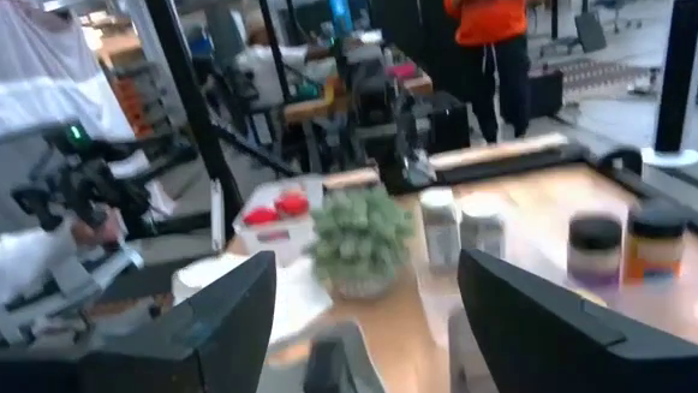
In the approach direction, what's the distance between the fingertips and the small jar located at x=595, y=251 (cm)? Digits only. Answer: 24.6
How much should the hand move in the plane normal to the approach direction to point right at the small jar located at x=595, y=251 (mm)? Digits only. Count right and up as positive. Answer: [255, -121]
